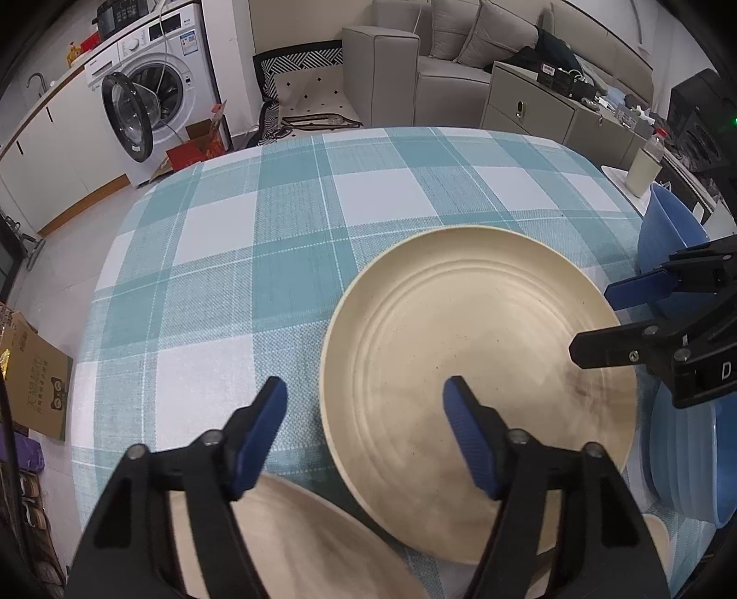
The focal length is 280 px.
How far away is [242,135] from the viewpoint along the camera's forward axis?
109.9 cm

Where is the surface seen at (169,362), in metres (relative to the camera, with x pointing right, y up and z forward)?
(-0.133, -0.038, 0.155)

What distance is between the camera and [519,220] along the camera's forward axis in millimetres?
225

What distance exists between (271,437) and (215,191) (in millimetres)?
258

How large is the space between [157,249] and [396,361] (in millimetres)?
234

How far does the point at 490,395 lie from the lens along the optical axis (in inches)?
5.80

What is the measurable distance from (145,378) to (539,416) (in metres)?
0.257

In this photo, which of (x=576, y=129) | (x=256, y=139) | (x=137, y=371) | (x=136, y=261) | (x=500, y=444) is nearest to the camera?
(x=500, y=444)

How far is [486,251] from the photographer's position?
0.182 metres

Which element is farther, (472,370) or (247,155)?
(247,155)

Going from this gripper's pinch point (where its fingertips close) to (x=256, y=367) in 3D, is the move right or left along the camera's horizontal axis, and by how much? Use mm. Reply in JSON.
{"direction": "left", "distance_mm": 65}

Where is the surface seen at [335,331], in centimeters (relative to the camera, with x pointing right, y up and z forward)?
(-1.5, -1.2, 13.8)

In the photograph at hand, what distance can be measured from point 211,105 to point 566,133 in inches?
54.00

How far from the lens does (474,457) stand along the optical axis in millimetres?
77

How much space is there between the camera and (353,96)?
121.3 cm

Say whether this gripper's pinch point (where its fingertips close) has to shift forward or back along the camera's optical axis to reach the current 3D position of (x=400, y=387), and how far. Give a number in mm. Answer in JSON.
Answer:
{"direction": "forward", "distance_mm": 21}

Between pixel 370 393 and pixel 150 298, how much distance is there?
0.615 feet

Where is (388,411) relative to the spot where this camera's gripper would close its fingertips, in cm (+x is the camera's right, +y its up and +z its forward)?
(1.2, -2.1, 1.3)

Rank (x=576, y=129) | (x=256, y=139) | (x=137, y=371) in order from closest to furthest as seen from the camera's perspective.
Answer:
1. (x=137, y=371)
2. (x=576, y=129)
3. (x=256, y=139)

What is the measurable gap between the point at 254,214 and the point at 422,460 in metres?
0.225

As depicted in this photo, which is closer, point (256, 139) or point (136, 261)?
point (136, 261)

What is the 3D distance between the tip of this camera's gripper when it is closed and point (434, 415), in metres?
0.046

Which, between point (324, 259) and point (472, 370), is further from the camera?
point (324, 259)

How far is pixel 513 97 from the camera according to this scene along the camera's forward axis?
0.652m

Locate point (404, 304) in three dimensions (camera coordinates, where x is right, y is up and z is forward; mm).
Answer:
(23, 1, 173)

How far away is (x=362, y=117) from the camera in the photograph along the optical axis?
1135 mm

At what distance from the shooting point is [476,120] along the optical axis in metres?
1.031
